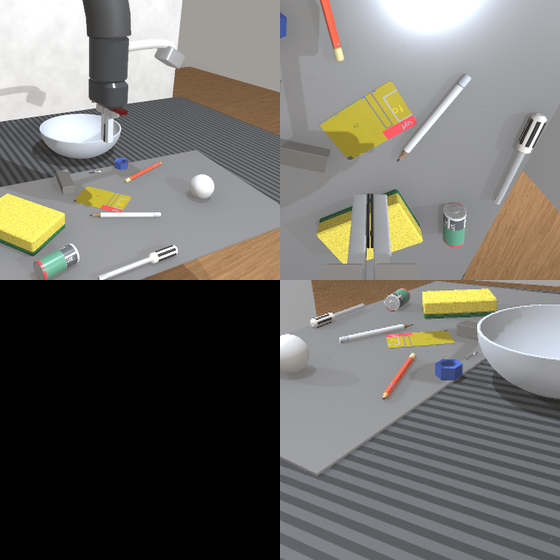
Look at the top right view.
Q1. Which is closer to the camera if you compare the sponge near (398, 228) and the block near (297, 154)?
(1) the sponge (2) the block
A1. (2) the block

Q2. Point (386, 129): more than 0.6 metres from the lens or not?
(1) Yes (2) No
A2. (2) No

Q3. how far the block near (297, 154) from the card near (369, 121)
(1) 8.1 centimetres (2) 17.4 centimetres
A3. (1) 8.1 centimetres

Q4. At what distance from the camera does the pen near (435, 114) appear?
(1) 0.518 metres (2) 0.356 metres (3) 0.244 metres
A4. (3) 0.244 metres

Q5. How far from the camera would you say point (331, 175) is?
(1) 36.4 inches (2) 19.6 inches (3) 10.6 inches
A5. (3) 10.6 inches

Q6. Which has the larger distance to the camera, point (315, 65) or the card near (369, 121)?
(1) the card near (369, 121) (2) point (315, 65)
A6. (1) the card near (369, 121)

